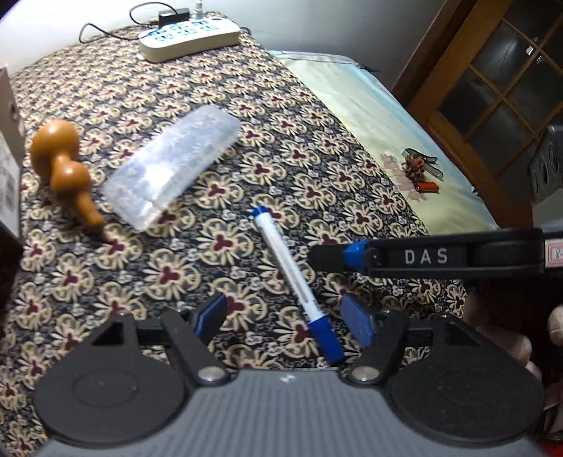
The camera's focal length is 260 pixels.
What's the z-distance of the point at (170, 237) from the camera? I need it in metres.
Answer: 0.19
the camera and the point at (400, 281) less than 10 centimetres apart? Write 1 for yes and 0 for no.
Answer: 0
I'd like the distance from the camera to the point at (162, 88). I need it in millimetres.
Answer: 270
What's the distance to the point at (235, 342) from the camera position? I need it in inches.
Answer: 7
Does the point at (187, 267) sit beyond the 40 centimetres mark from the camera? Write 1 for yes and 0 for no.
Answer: 0
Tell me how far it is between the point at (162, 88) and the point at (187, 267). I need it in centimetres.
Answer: 25
